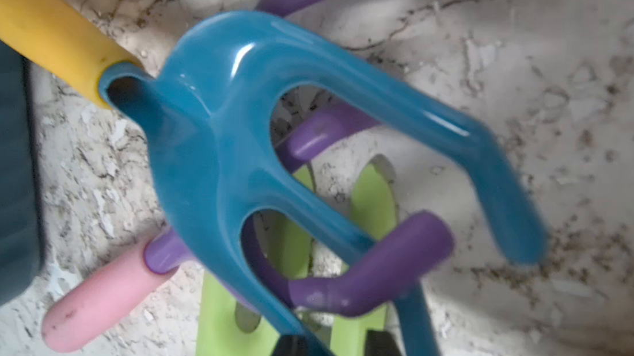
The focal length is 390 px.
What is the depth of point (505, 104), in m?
0.090
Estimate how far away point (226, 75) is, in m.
0.089
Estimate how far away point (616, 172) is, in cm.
8.2
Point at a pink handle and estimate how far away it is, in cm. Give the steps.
Location: (112, 291)
Edges: (87, 278), (120, 320)
Apparent span = √((120 - 87)² + (320 - 278)²) = 53 px
Physical span ≈ 2.2 cm
Distance from the camera = focal length × physical span / apparent span = 390 × 2.2 / 53 = 16.2 cm
